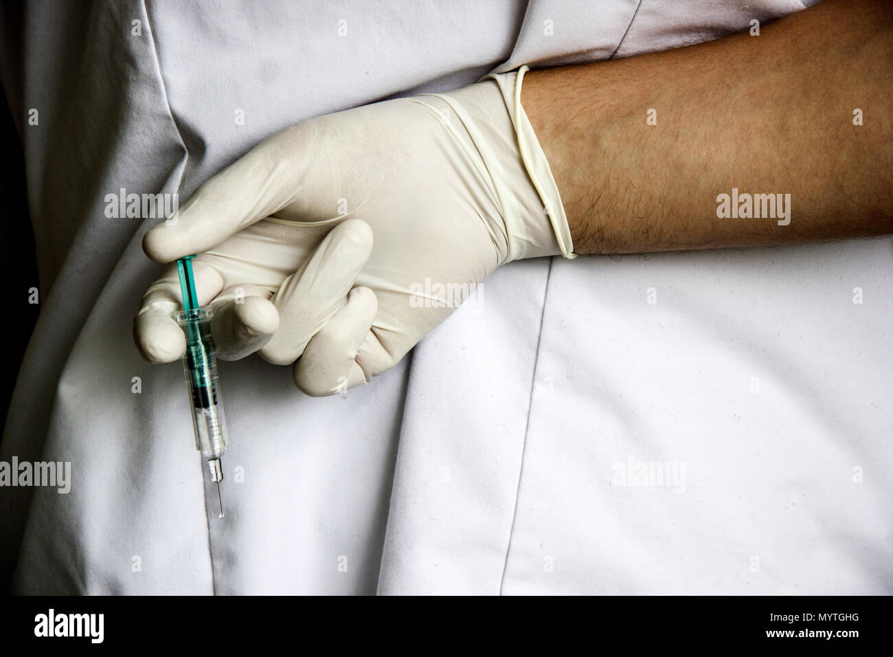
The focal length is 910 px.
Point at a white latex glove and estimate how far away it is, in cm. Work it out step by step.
Location: (330, 225)
Edge pixels: (134, 332), (541, 149)
Apparent size = sqrt((541 - 134)**2 + (332 - 149)**2) = 446 px
Actual size ~ 18.4 cm
Distance = focal length * actual size / apparent size = 910 * 18.4 / 446 = 37.5 cm
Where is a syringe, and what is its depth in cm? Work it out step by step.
Location: (202, 375)
Edge pixels: (184, 258), (222, 517)
Apparent size = sqrt((222 - 184)**2 + (517 - 258)**2) = 262 px
Actual size ~ 10.2 cm
Distance = focal length * actual size / apparent size = 910 * 10.2 / 262 = 35.4 cm
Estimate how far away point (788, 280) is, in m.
0.393
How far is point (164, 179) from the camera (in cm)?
38.0
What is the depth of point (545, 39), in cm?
37.2
